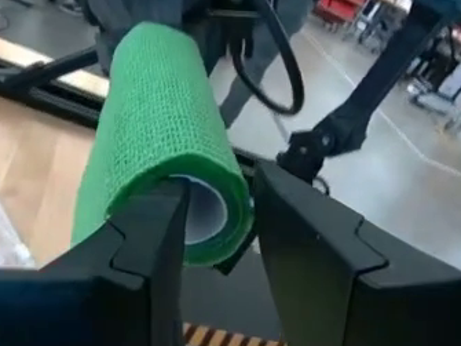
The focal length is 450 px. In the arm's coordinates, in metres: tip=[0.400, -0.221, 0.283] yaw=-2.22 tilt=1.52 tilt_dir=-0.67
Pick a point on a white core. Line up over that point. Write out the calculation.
White core: pixel (207, 212)
Spot straight below the gripper: (213, 186)
Offset right in the picture ≈ 0.000 m
Offset up in the picture ≈ -0.002 m
Picture right, in the arm's axes = (cos(yaw), sin(yaw)) = (cos(-2.22), sin(-2.22)) = (-0.605, -0.797)
Picture up, in the arm's axes = (-sin(yaw), cos(yaw)) = (0.797, -0.605)
Move = offset right · picture right + offset up · picture up = 0.000 · (-0.605, -0.797) + (-0.002) · (0.797, -0.605) = (-0.002, 0.001) m
New position = tip + move = (0.400, -0.221) + (-0.002, 0.001) = (0.398, -0.220) m
Length of the move = √((-0.002)² + 0.001²) = 0.002 m
Lined up before moving (within 0.02 m)? 0.002 < 0.02, so yes
